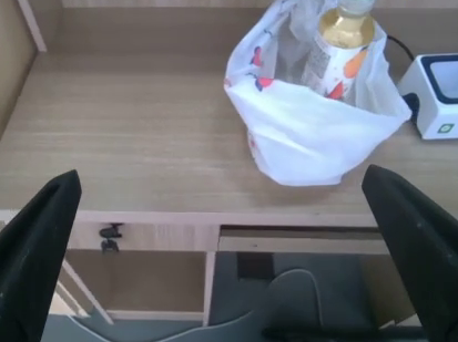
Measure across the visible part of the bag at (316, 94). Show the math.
Actual size ≈ 23.1 cm
Endpoints: (253, 27), (370, 152)
Size in pixels = √((370 - 253)² + (152 - 27)²) = 171 px
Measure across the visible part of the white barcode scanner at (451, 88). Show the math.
Actual size ≈ 12.2 cm
Endpoints: (450, 55), (453, 137)
Size in pixels = √((453 - 450)² + (137 - 55)²) = 82 px
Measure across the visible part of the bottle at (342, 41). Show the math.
Actual size ≈ 6.3 cm
Endpoints: (317, 32), (366, 49)
Size in pixels = √((366 - 317)² + (49 - 32)²) = 52 px
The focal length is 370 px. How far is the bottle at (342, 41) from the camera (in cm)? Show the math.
Depth = focal length · actual size / size in pixels = 370 · 6.3 / 52 = 44.8 cm
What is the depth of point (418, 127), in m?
0.528
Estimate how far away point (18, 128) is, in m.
0.545
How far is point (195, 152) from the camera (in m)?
0.516
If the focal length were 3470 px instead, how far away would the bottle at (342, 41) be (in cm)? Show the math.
Depth = focal length · actual size / size in pixels = 3470 · 6.3 / 52 = 420.4 cm
